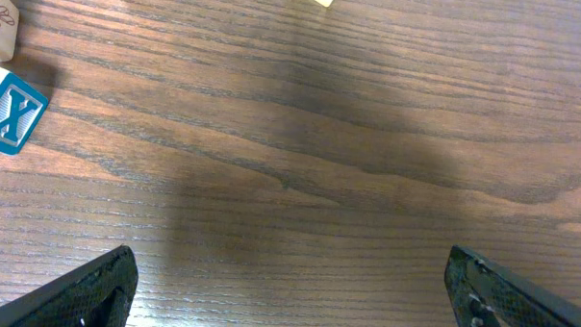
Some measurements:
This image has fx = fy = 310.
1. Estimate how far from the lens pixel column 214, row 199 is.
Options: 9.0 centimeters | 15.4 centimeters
15.4 centimeters
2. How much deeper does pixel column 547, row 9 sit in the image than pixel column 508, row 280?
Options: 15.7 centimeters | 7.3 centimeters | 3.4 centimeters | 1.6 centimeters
15.7 centimeters
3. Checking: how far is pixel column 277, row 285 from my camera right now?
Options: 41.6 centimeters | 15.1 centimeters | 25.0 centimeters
15.1 centimeters
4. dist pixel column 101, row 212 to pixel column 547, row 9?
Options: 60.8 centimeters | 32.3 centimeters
32.3 centimeters
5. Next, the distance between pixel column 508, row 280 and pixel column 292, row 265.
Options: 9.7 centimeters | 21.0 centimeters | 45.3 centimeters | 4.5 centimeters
9.7 centimeters
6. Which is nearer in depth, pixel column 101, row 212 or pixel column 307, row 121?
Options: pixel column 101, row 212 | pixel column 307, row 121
pixel column 101, row 212
